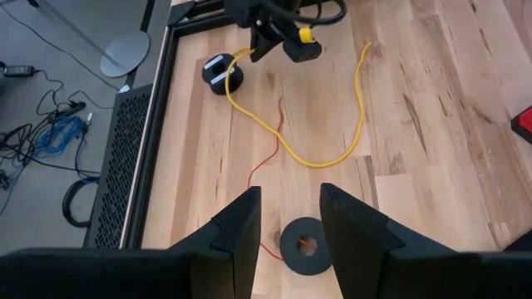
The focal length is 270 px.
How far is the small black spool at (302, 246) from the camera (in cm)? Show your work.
Real size: about 6.5 cm
Edge pixels: (296, 219), (310, 275)
Size in pixels = sqrt((310 - 296)^2 + (275 - 219)^2) = 58 px
Depth = focal length * real size / size in pixels = 270 * 6.5 / 58 = 30.3 cm
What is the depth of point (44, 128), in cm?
177.9
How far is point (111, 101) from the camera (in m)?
1.700
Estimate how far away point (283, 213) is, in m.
0.378
